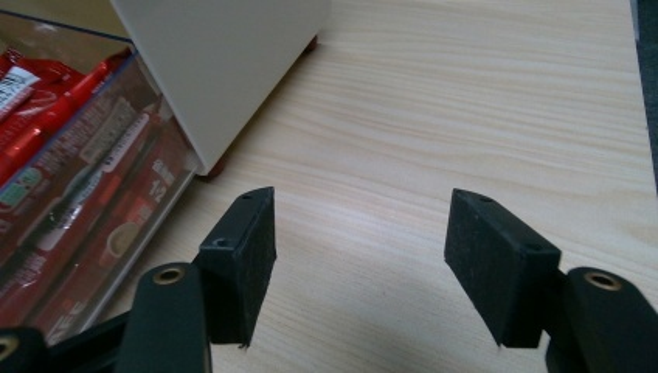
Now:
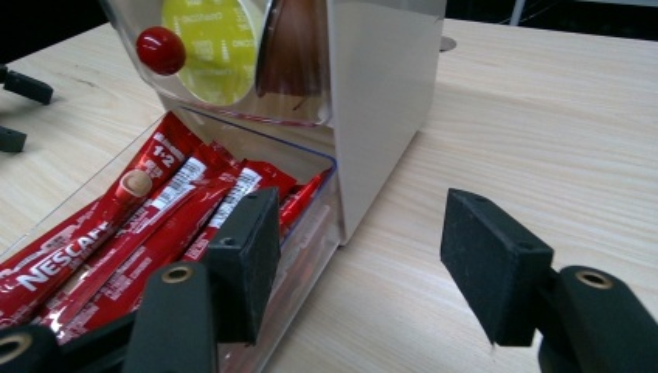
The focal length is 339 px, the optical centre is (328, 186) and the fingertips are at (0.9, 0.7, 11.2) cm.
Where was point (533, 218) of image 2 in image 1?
[445, 129]
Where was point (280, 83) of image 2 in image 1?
out of view
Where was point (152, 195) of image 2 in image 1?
out of view
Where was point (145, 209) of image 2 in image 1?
out of view
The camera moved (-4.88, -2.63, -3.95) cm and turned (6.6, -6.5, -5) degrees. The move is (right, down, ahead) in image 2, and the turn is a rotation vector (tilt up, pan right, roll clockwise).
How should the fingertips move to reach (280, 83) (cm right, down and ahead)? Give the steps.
Match in image 1: out of view, so can't triangulate
Estimated depth ≈ 13.5 cm
Right of the camera = (x - centre x) * depth / focal length = (280 - 328) * 13.5 / 339 = -1.9 cm
Down from the camera = (y - centre y) * depth / focal length = (83 - 186) * 13.5 / 339 = -4.1 cm
Offset = (right, down, depth) - fingertips = (-1.9, -4.1, 13.5) - (0.9, 0.7, 11.2) = (-2.8, -4.8, 2.3) cm
If I closed now, would that point be between the fingertips? no
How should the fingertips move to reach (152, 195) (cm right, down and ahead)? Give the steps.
Match in image 1: out of view, so can't triangulate
Estimated depth ≈ 18.3 cm
Right of the camera = (x - centre x) * depth / focal length = (152 - 328) * 18.3 / 339 = -9.5 cm
Down from the camera = (y - centre y) * depth / focal length = (195 - 186) * 18.3 / 339 = 0.5 cm
Offset = (right, down, depth) - fingertips = (-9.5, 0.5, 18.3) - (0.9, 0.7, 11.2) = (-10.4, -0.2, 7.1) cm
If I closed now, would that point be between the fingertips? no
